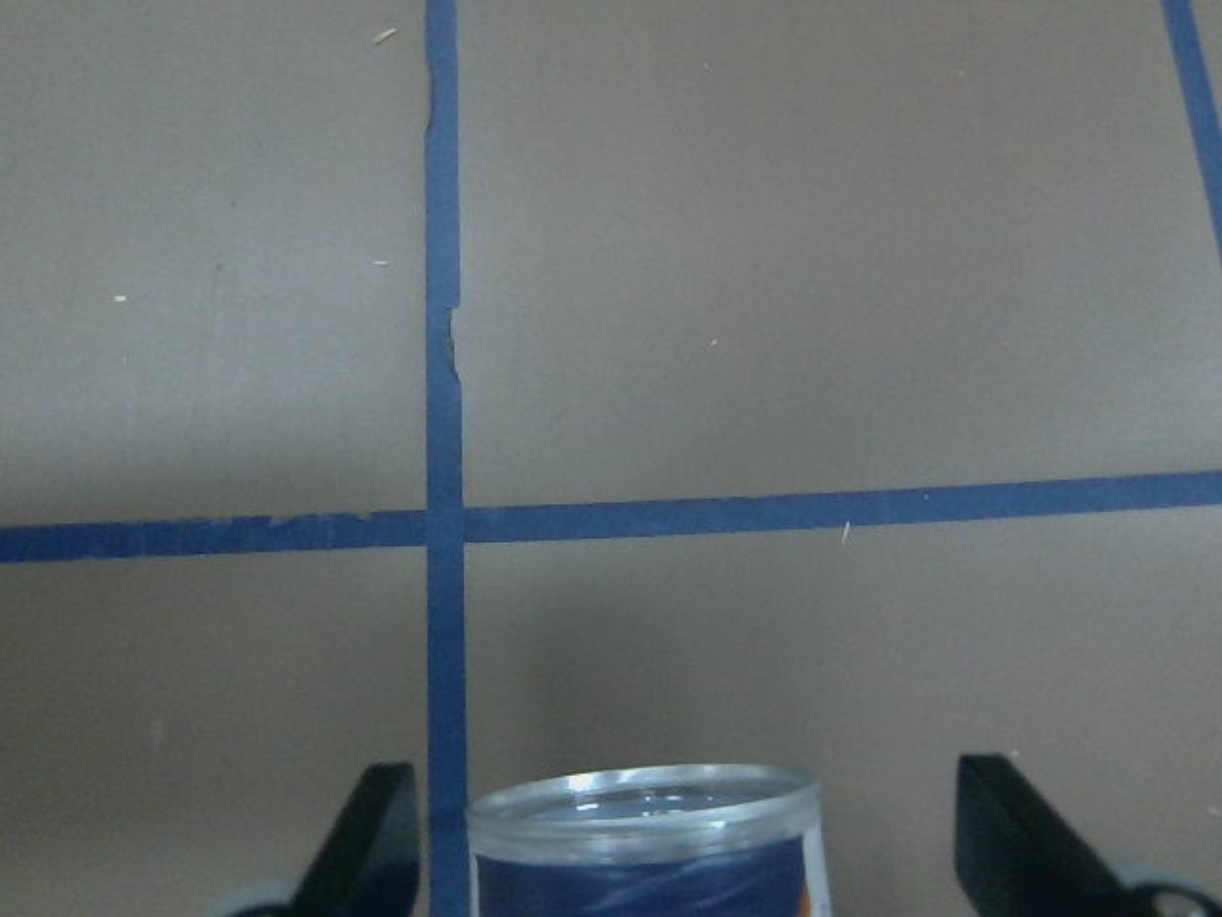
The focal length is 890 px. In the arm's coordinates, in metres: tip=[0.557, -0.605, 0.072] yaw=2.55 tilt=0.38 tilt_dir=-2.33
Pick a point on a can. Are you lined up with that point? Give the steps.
Can: at (680, 839)
Where the gripper would land: (649, 761)
Error right in the image ~ -0.001 m
Error up in the image ~ -0.009 m
Image right, in the arm's axes = (cos(yaw), sin(yaw)) = (cos(2.55), sin(2.55)) = (-0.830, 0.558)
Image up, in the arm's axes = (-sin(yaw), cos(yaw)) = (-0.558, -0.830)
Move = error right * image right + error up * image up = -0.001 * (-0.830, 0.558) + (-0.009) * (-0.558, -0.830) = (0.006, 0.007) m
New position = tip + move = (0.557, -0.605) + (0.006, 0.007) = (0.563, -0.598) m
Length of the move = sqrt(0.006**2 + 0.007**2) = 0.009 m
Lined up (within 0.02 m)? 0.009 < 0.02, so yes
